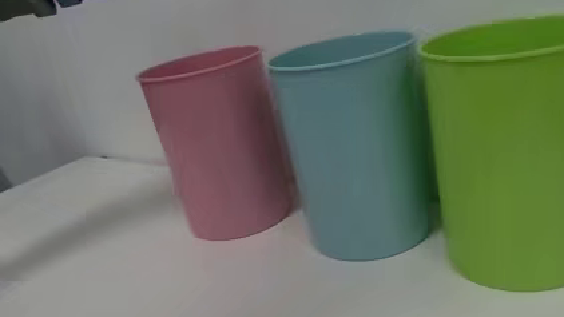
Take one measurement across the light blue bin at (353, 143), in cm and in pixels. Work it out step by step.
Actual span ~ 26.1 cm
Opposite edges: (338, 37), (376, 260)
Span in pixels = sqrt((376 - 338)**2 + (260 - 37)**2) = 226 px
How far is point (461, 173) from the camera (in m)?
0.45
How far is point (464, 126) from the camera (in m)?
0.43
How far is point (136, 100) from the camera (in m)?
0.95
